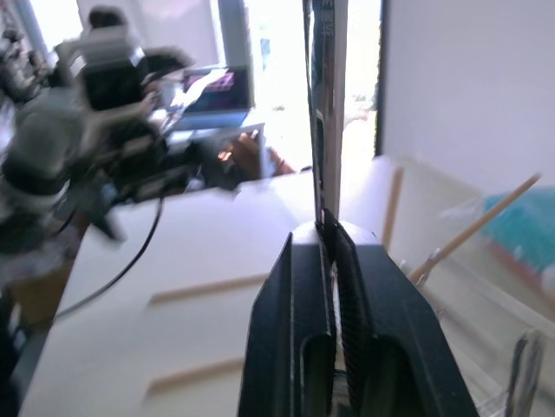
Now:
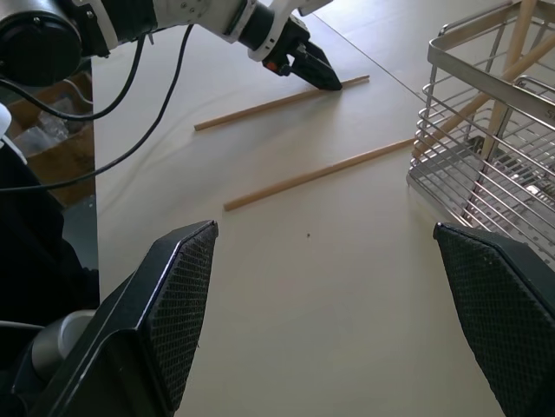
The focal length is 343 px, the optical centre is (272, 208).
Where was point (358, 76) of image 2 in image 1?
hidden
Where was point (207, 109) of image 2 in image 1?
[169, 278]
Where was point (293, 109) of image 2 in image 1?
[241, 287]
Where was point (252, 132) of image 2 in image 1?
[200, 306]
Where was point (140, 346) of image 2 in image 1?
on the gripper
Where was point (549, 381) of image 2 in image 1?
on the gripper
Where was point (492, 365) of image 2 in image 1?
on the gripper
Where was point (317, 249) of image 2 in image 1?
out of view
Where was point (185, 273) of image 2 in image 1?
on the gripper
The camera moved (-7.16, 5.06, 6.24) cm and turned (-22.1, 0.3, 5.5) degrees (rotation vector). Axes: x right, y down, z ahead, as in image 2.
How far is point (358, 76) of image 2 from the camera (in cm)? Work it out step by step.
Match in image 1: hidden, so can't triangulate
Depth by eye: about 46.2 cm
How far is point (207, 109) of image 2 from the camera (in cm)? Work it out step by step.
Match in image 1: (169, 278)
Lens distortion: small
Without the rotation = (169, 278) rotated by (22.1, -0.3, -5.5) degrees = (169, 154)
Disparity in y = 154 - 109 = 45 px
Pixels from centre = 154 - 208 = -54 px
Depth = (focal length * move down - pixels from centre * move ahead) / disparity = (343 * 5.06 - (-54) * 6.24) / 45 = (1735.58 - (-336.96)) / 45 = 2072.54 / 45 = 46.1 cm
